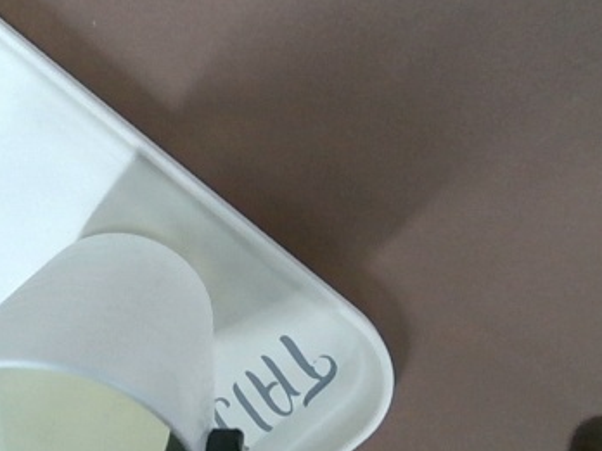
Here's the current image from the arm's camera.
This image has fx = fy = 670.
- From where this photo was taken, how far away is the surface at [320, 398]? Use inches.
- 9.5 in.
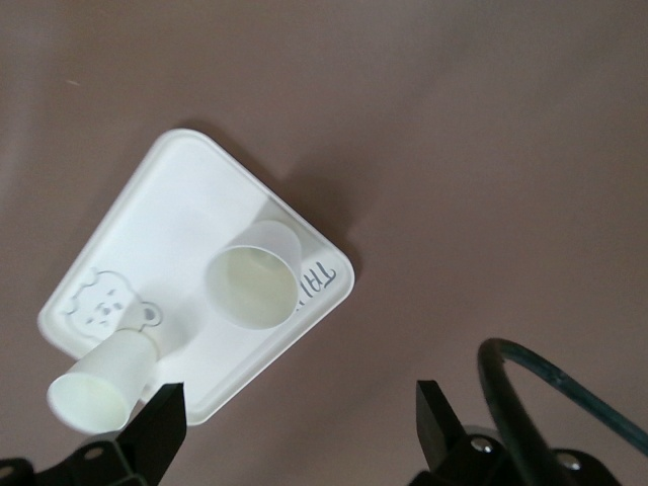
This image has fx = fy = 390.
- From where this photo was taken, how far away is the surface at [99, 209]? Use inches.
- 15.3 in.
